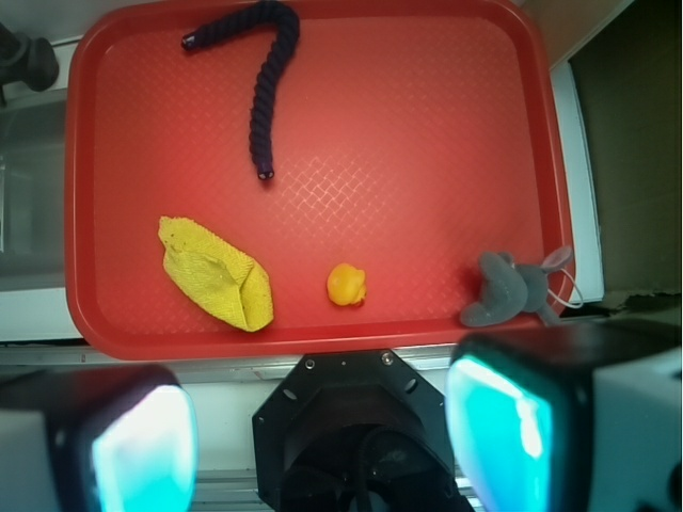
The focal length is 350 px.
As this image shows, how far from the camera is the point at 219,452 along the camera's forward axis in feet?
0.905

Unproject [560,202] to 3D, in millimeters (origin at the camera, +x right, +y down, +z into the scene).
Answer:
(194, -48, 278)

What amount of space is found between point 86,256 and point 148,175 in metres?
0.082

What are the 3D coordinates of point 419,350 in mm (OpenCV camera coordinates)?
(76, 71, 278)

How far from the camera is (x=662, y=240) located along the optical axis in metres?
0.239

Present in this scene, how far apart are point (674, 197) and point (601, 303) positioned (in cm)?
10.8

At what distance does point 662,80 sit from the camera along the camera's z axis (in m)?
0.219

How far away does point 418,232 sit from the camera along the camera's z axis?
28.9 centimetres

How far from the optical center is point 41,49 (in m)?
0.278

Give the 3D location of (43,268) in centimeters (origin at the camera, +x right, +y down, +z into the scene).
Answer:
(-23.9, 0.6, 28.3)

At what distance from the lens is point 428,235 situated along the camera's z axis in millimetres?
289

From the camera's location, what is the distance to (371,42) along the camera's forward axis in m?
0.297

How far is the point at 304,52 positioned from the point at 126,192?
0.191m

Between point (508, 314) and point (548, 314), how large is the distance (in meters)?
0.043

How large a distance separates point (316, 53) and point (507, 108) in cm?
17.2

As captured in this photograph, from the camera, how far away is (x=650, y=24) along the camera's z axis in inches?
8.50

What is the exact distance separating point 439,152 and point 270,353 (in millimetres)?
214

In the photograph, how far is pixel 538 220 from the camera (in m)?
0.292
